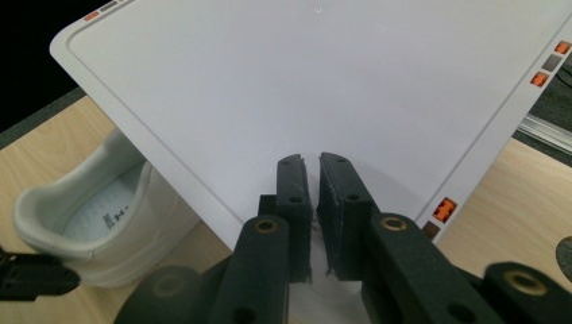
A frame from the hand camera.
Estimate the camera's range to the spot at pixel column 324, row 23.
Options: 333 millimeters | 167 millimeters | 662 millimeters
167 millimeters
Tell me how far into the scene the spot at pixel column 190, row 169 sits, measured from the camera.
Options: 124 millimeters | 189 millimeters | 81 millimeters
124 millimeters
How far is the spot at pixel column 324, row 23 located from the spot at pixel column 205, row 46?
Options: 69 millimeters | 116 millimeters
69 millimeters
What's the distance from my viewpoint to the spot at pixel column 437, row 230?
Options: 32 millimeters | 57 millimeters | 99 millimeters
99 millimeters
How far would I have to move to get from the spot at pixel column 437, row 230 to the spot at pixel column 269, row 60 in a straight line?
Options: 113 millimeters | 52 millimeters
113 millimeters
how far apart the spot at pixel column 190, row 169 and the spot at pixel column 521, row 38
Options: 367 millimeters | 173 millimeters
173 millimeters
